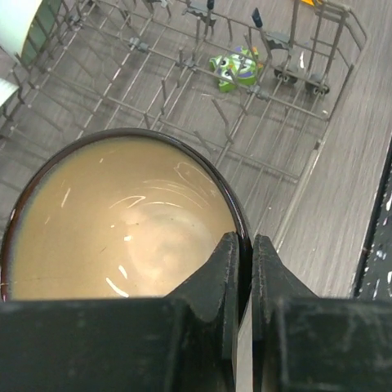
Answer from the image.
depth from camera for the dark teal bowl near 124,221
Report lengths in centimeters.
21

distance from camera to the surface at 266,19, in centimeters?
53

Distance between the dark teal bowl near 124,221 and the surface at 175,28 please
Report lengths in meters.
0.40

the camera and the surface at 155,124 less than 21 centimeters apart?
no

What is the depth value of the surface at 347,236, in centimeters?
43

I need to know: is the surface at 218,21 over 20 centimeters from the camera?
yes

